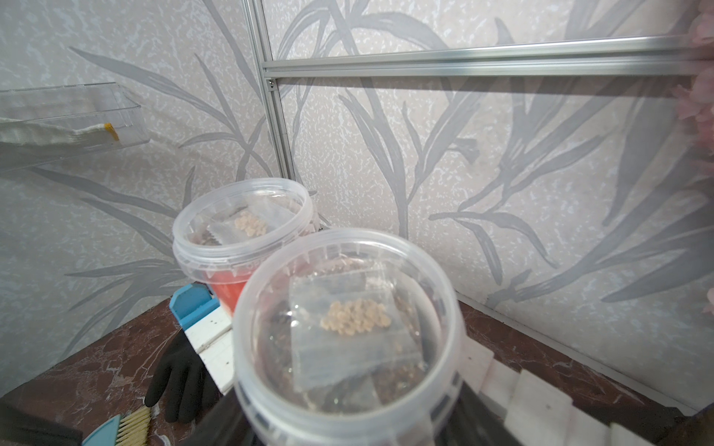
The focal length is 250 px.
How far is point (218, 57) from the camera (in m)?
0.56
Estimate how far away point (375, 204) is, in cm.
59.8
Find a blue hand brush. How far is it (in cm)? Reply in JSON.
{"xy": [110, 432], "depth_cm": 35.4}
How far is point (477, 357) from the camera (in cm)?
12.7
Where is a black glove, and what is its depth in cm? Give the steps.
Pixel: (182, 375)
Endpoints: (159, 360), (195, 417)
Span in pixels = √((195 - 159)² + (417 - 360)²) = 67 px
Physical span ≈ 10.8 cm
Distance = focal length × physical span / span in pixels = 250 × 10.8 / 67 = 40.3 cm
